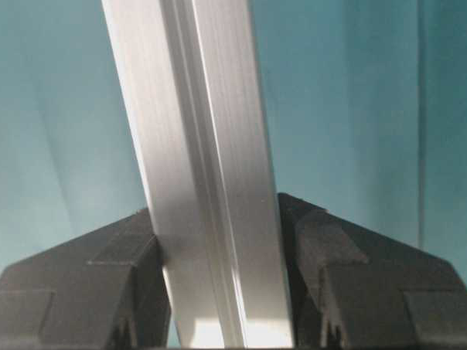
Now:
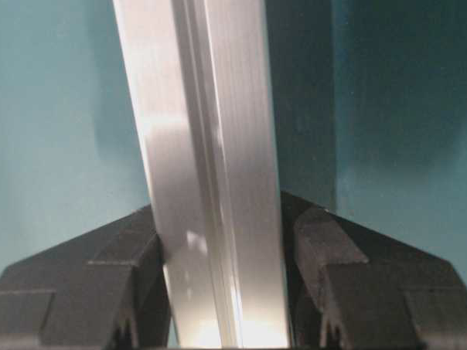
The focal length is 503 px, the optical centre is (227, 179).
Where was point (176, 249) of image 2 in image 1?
moved
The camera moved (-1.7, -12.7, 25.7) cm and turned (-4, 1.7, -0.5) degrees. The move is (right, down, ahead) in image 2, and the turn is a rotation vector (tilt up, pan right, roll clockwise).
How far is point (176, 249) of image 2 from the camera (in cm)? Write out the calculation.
Same point in image 1: it moved, so can't triangulate
Estimated depth ≈ 11.5 cm
